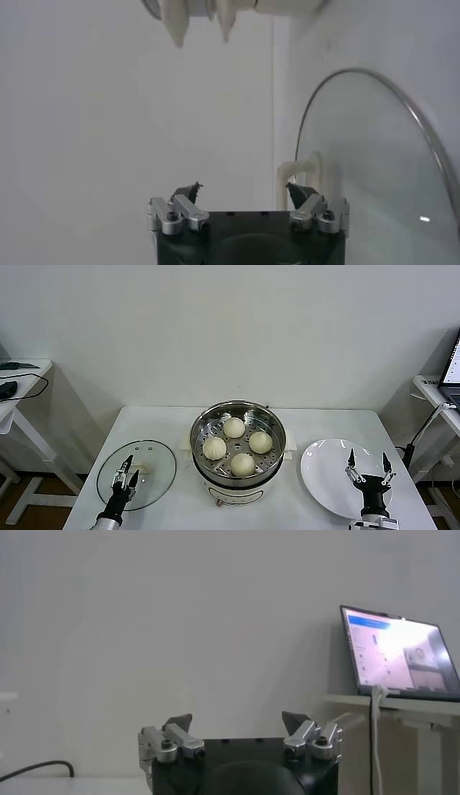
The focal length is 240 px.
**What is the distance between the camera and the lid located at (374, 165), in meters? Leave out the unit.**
0.204

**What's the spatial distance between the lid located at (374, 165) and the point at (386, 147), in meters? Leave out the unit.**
0.023

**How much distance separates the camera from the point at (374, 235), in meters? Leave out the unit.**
0.202

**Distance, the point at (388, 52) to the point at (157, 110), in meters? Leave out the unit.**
0.497

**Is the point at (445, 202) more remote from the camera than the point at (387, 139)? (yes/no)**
No

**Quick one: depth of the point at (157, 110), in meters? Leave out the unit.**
0.577

